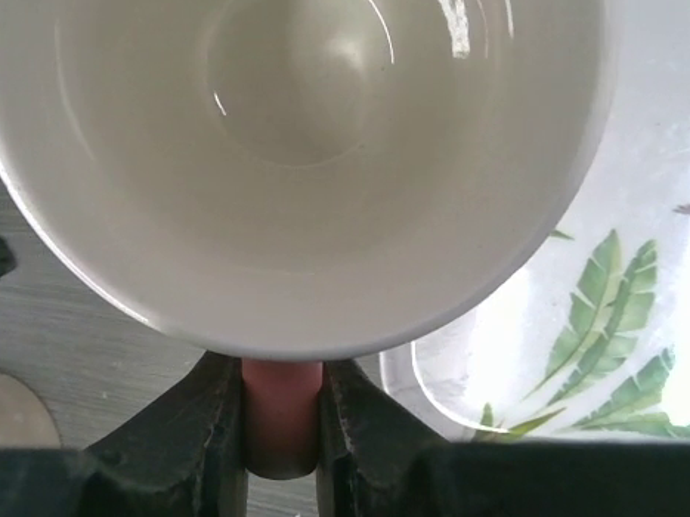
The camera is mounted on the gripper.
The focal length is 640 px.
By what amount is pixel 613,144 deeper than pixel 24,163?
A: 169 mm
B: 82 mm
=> A
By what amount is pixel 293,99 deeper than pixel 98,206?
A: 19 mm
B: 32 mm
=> B
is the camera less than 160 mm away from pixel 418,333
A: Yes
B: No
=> A
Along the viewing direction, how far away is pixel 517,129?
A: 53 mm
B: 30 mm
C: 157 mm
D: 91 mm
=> D
